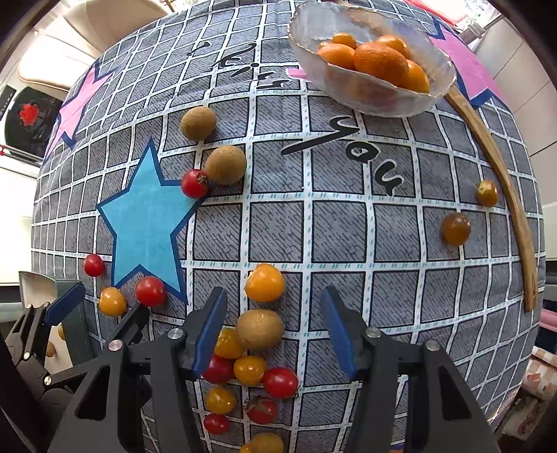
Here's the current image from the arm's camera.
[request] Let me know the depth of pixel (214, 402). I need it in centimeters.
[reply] 11.2
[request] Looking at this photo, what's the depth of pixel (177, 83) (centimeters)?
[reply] 15.6
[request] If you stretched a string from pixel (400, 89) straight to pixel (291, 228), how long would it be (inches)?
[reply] 4.2
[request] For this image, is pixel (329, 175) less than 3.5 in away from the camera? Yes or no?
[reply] no
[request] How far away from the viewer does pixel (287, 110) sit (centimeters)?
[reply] 13.6
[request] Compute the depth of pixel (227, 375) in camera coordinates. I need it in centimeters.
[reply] 11.5
